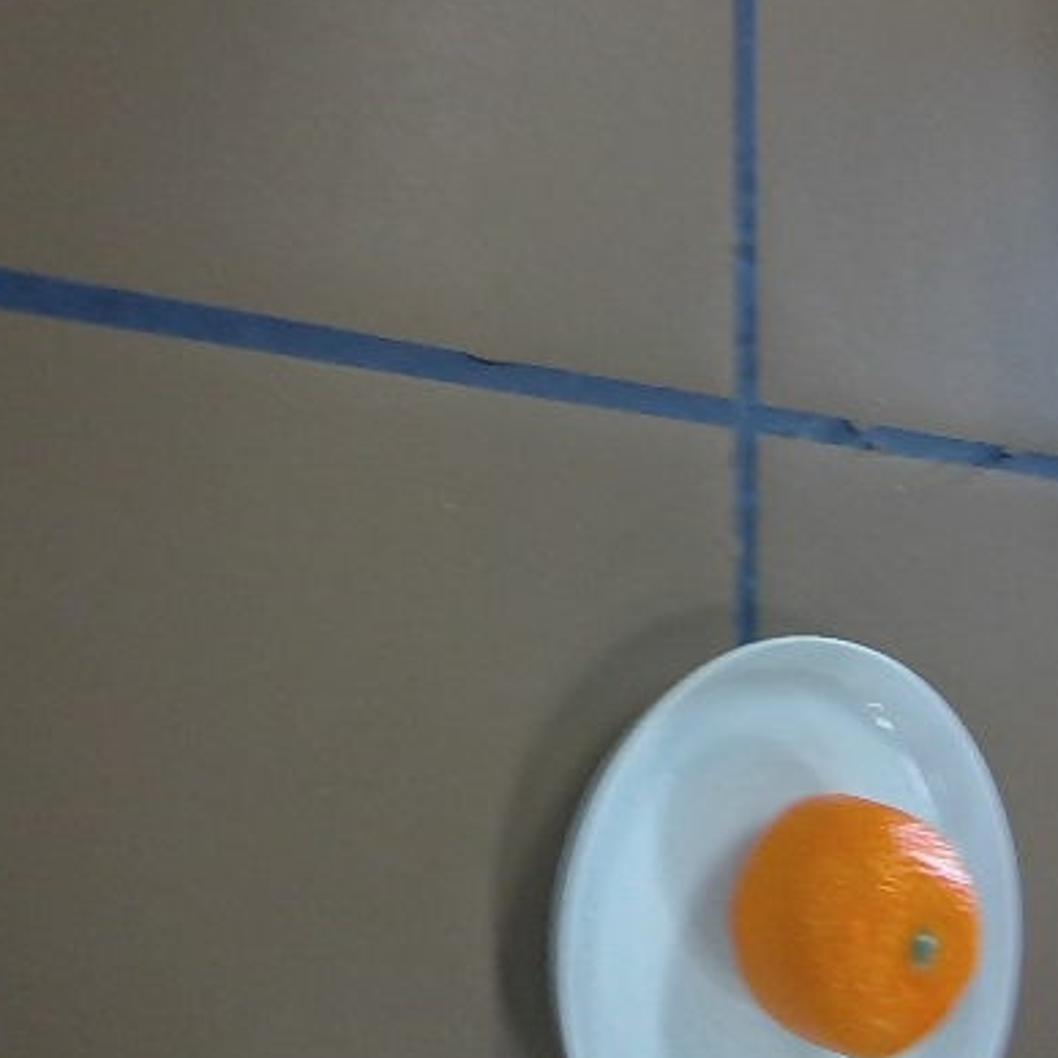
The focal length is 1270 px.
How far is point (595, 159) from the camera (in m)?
0.403
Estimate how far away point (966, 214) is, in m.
0.496
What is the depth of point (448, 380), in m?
0.370
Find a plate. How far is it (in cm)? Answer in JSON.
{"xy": [674, 1056], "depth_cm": 38.8}
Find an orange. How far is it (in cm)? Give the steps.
Position in the image: (857, 923)
Edges: (741, 880), (971, 972)
Apparent size = √((971 - 741)² + (972 - 880)²) = 248 px
True size ≈ 7.3 cm
Distance = focal length × true size / apparent size = 1270 × 7.3 / 248 = 37.4 cm
